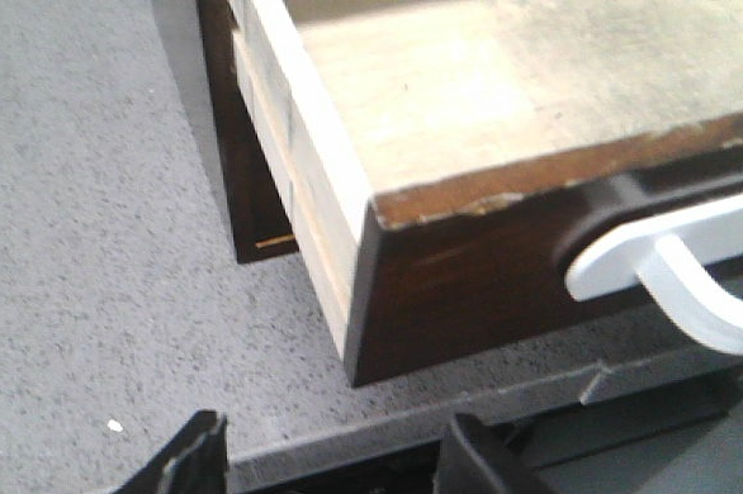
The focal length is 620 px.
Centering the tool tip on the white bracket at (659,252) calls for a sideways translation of 0.082 m right.
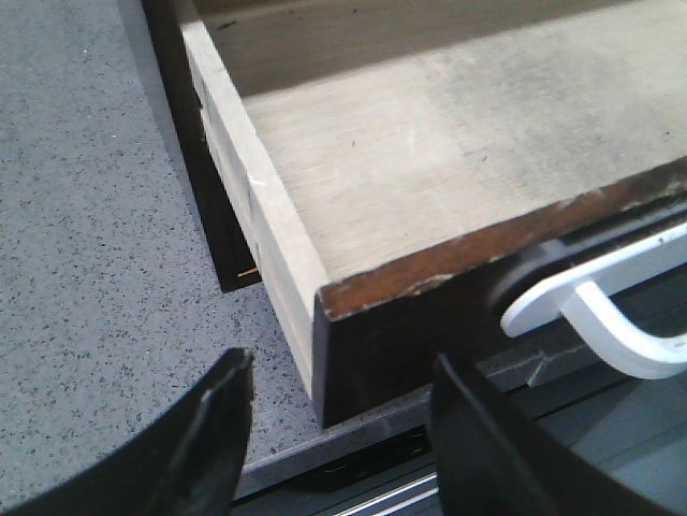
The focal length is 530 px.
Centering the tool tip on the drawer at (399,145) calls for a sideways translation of 0.029 m right.
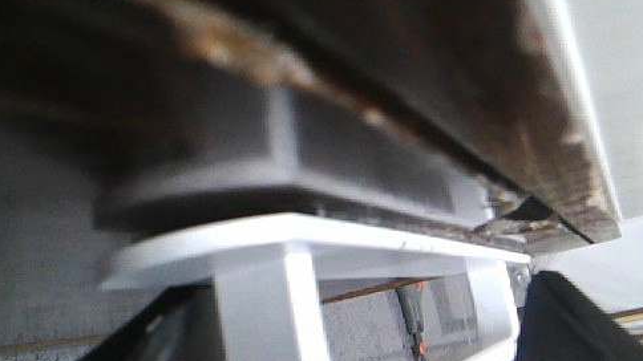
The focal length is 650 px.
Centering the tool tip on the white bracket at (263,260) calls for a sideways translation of 0.016 m left.
